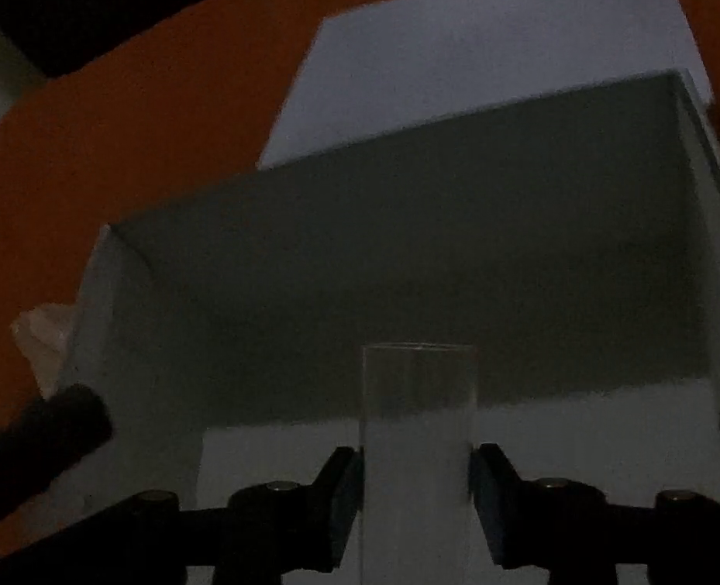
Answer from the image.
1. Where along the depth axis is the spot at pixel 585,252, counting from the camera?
33.0 cm
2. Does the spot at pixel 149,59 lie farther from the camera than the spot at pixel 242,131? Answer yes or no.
yes
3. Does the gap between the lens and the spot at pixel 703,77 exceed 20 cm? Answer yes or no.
yes
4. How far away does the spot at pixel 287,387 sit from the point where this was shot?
39.0 cm
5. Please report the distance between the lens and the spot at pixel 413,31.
50.2 cm
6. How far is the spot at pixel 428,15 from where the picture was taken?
50.5 cm
